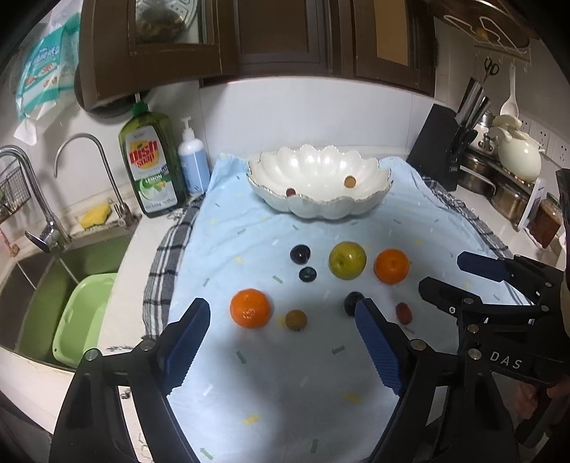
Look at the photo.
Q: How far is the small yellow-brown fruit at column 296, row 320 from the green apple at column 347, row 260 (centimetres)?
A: 9.4 centimetres
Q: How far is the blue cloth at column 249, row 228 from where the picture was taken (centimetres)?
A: 35.8 centimetres
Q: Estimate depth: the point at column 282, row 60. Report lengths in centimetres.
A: 47.1 centimetres
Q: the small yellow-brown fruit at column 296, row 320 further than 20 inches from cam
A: No
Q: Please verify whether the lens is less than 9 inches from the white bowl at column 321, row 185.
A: No
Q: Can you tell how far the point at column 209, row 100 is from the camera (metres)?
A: 0.394 metres
